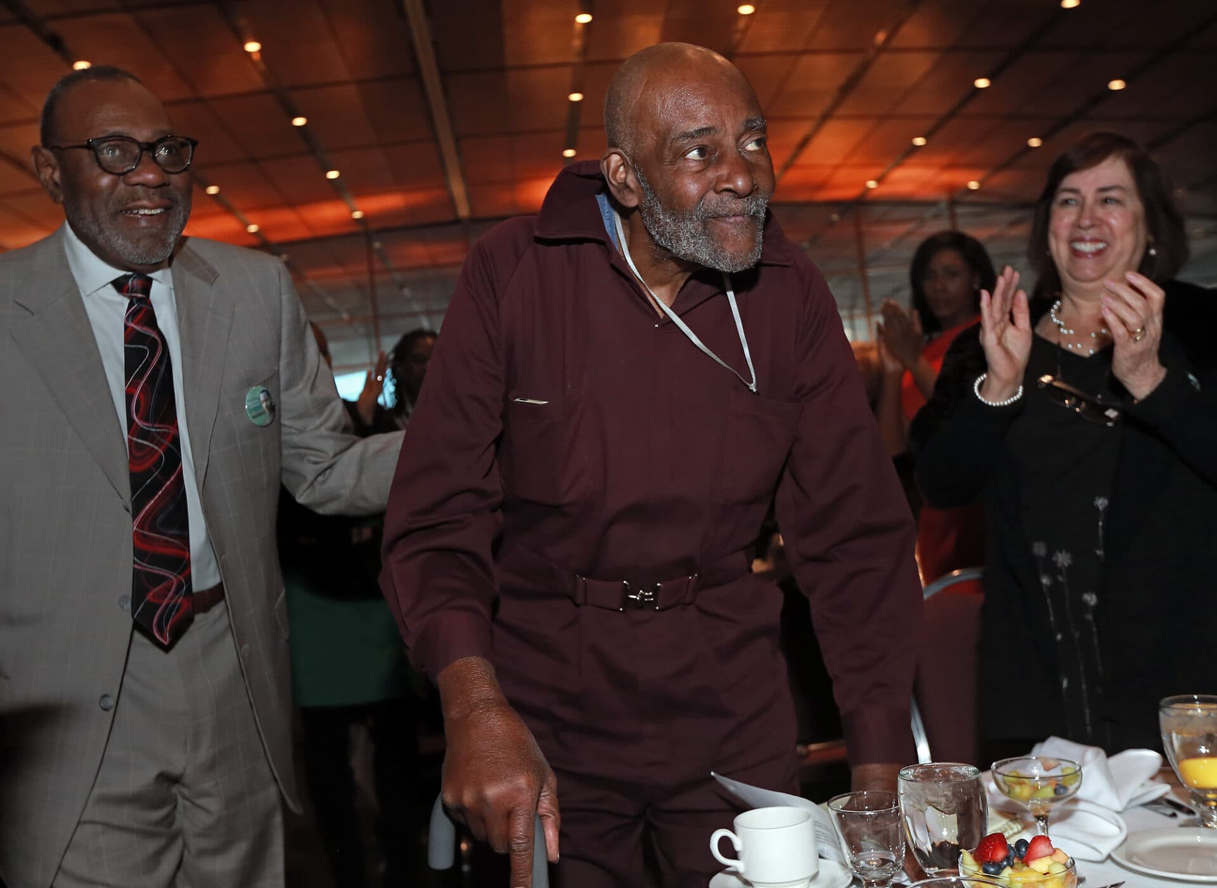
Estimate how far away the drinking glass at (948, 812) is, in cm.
108.3
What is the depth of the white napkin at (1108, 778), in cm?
135.3
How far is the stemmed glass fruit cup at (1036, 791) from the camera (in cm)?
122.1
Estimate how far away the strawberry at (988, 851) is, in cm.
104.1
